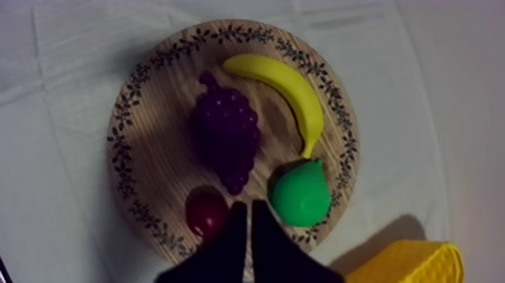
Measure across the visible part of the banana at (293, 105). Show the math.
True size ≈ 12.8 cm
Edges: (247, 54), (320, 135)
Size in pixels = √((320 − 247)² + (135 − 54)²) = 109 px
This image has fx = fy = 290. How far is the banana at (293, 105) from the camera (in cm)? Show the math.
Depth = focal length × true size ÷ size in pixels = 290 × 12.8 ÷ 109 = 34.1 cm
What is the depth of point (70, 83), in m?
0.280
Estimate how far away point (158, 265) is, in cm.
30.3
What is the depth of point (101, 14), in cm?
29.1
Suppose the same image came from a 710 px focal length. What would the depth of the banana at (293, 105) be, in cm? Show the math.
Depth = focal length × true size ÷ size in pixels = 710 × 12.8 ÷ 109 = 83.4 cm
